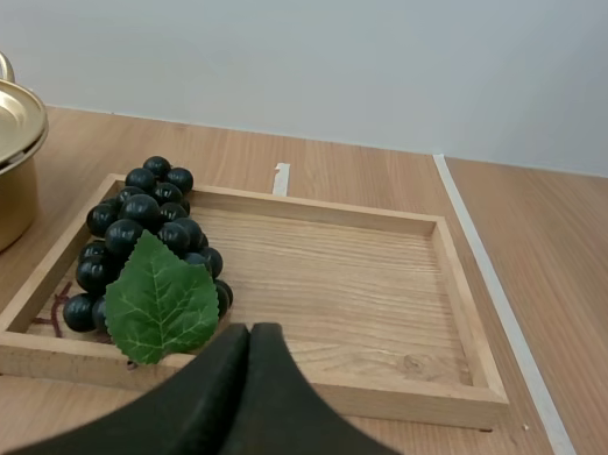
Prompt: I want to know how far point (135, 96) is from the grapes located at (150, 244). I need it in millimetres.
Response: 297 millimetres

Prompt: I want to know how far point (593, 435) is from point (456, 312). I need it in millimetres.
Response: 94 millimetres

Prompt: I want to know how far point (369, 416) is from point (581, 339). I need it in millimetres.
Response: 164 millimetres

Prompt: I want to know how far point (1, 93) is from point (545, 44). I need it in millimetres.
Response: 456 millimetres

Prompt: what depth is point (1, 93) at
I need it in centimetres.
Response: 31.6 centimetres

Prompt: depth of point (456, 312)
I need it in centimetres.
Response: 28.4 centimetres

